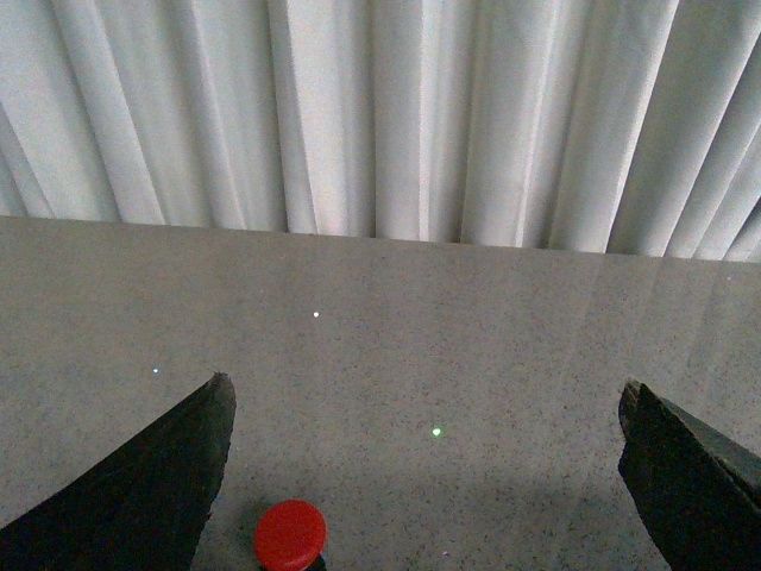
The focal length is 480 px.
- fingertip distance (the red button) (cm): 19.2
